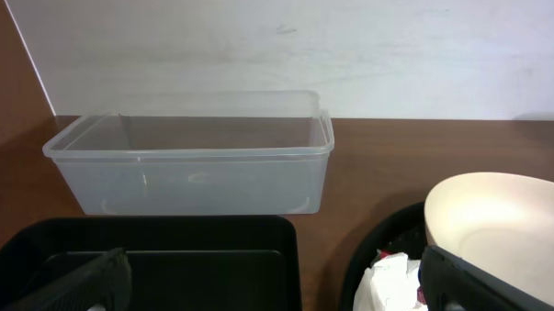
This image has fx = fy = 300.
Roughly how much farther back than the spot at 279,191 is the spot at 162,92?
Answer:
27.6 cm
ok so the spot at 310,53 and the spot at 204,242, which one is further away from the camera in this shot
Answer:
The spot at 310,53
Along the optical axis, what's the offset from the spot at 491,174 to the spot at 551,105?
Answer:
24.2 cm
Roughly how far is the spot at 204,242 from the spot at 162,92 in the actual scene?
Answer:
41.0 cm
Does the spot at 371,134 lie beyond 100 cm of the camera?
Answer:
No
